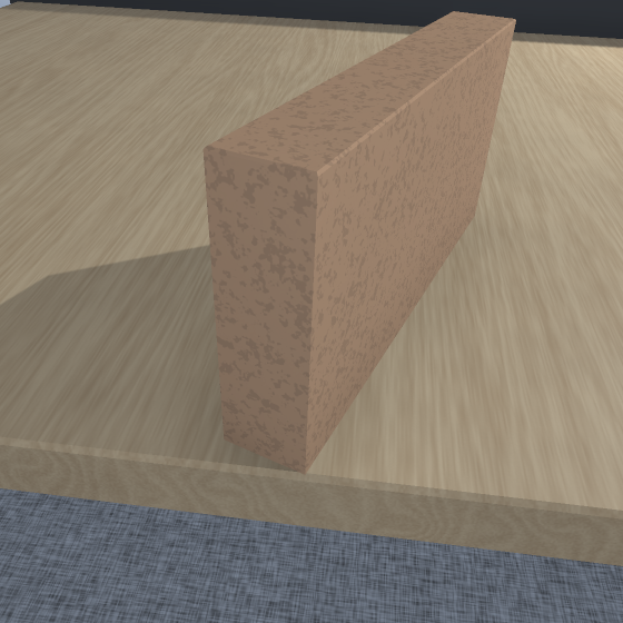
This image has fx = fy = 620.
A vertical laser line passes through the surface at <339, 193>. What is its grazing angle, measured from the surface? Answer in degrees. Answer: 0
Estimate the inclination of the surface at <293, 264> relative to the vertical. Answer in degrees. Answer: 0
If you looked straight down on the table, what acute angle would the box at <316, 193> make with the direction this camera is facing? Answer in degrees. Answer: 26
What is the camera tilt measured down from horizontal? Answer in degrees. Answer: 36
